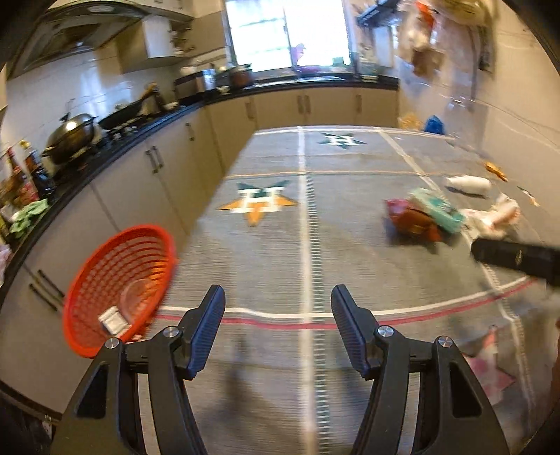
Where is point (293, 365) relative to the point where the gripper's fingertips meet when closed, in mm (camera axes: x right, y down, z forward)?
(10, 59, 1)

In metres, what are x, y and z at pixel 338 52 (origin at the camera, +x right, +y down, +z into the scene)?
(0.548, -1.641, 1.388)

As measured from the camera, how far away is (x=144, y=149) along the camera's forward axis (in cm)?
81.9

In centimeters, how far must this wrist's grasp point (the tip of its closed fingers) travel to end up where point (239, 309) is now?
5.8

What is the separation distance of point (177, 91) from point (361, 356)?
1.85 meters

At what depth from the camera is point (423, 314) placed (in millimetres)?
142

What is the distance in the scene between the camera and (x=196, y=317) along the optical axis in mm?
86

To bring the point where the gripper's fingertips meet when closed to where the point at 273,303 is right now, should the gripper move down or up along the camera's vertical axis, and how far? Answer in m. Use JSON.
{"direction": "down", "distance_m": 0.024}

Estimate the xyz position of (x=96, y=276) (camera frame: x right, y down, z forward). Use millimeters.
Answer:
(-294, 71, 248)

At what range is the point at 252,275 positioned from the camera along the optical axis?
0.20 metres

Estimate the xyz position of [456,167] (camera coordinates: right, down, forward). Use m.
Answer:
(0.368, -0.136, 0.317)

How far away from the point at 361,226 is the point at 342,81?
4.760 ft

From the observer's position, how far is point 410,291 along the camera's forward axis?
0.16 m

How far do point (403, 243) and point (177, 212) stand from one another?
3.849ft

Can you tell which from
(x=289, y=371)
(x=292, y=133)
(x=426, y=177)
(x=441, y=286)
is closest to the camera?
(x=289, y=371)

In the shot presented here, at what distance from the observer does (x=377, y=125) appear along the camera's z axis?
1.32m

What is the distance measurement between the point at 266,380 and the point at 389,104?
1697mm

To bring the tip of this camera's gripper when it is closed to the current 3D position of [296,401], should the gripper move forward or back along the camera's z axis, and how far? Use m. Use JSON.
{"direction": "back", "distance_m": 0.021}

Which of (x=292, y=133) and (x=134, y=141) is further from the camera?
(x=134, y=141)

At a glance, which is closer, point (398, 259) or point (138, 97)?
point (398, 259)

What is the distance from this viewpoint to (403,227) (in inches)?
7.48

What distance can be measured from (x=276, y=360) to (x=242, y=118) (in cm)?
162.3

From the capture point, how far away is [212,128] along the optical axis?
149.1 cm

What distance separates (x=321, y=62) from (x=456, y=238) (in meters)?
2.04

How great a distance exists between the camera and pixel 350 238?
0.714ft

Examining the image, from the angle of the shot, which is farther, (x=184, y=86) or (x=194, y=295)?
(x=184, y=86)

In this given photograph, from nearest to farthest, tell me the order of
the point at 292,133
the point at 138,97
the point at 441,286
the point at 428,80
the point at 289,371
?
the point at 289,371, the point at 441,286, the point at 292,133, the point at 428,80, the point at 138,97
